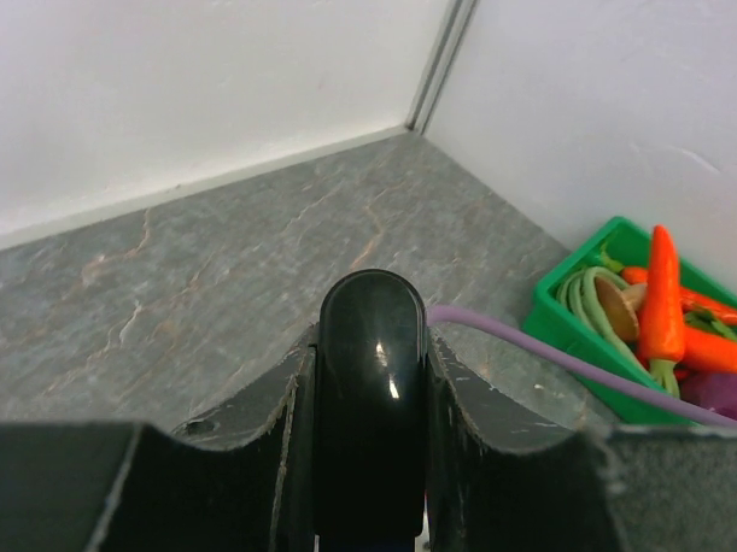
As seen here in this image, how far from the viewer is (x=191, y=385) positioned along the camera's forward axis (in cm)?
36.1

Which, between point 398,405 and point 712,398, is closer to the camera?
point 398,405

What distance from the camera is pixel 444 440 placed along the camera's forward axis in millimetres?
103

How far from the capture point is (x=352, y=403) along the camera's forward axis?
11.3 centimetres

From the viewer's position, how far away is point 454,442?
89 mm

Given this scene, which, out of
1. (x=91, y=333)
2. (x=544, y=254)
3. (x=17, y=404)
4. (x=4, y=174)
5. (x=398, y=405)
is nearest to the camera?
(x=398, y=405)

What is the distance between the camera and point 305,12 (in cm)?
49.0

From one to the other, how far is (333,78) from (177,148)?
0.211 metres

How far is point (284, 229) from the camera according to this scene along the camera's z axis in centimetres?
50.3

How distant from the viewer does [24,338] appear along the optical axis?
0.351 meters

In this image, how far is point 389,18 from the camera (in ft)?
1.901

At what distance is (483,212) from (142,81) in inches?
16.49

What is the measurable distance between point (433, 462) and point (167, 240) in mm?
401

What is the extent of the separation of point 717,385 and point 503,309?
0.679 ft

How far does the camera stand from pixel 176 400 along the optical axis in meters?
0.351

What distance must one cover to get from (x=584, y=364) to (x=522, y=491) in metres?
0.440

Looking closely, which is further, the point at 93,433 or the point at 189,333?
the point at 189,333

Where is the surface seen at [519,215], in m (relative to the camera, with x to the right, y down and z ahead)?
(0.209, -0.084, 0.649)

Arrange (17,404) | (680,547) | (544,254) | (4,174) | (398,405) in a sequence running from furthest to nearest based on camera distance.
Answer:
(544,254) > (4,174) > (17,404) > (398,405) > (680,547)

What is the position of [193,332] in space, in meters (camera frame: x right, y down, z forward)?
(-0.144, 0.046, 0.393)

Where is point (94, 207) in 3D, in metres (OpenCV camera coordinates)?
(-0.262, -0.065, 0.456)

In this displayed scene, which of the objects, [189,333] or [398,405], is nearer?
[398,405]

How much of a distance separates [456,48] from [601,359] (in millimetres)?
481
